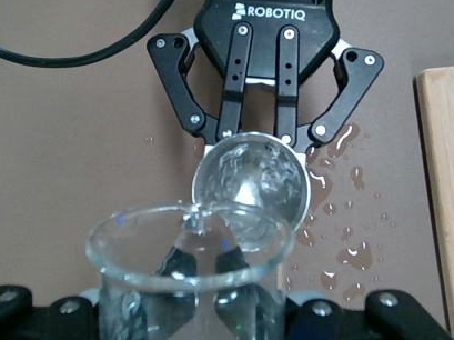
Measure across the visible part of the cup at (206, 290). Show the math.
True size ≈ 4.5 cm
Opposite edges: (100, 290), (280, 290)
Apparent size = 280 − 100 = 180 px
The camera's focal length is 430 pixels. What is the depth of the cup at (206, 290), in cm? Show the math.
Depth = focal length × true size ÷ apparent size = 430 × 4.5 ÷ 180 = 10.8 cm
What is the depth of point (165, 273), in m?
0.10
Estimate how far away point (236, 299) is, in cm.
10.2
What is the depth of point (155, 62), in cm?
21.8
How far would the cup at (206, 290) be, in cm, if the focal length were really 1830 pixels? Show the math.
Depth = focal length × true size ÷ apparent size = 1830 × 4.5 ÷ 180 = 45.8 cm
